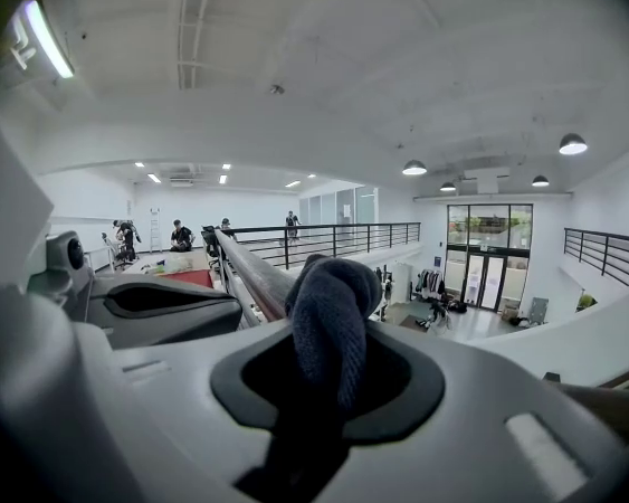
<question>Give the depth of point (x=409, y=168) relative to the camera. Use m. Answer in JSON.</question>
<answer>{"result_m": 2.82}</answer>
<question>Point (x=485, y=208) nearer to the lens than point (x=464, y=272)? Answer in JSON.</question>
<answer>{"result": true}</answer>
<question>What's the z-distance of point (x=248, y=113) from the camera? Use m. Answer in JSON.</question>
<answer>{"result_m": 2.27}</answer>
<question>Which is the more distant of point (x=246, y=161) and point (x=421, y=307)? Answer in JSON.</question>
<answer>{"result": "point (x=421, y=307)"}</answer>
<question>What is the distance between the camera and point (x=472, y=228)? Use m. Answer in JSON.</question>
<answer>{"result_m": 5.10}</answer>
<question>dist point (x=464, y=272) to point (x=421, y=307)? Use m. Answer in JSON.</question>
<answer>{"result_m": 2.41}</answer>
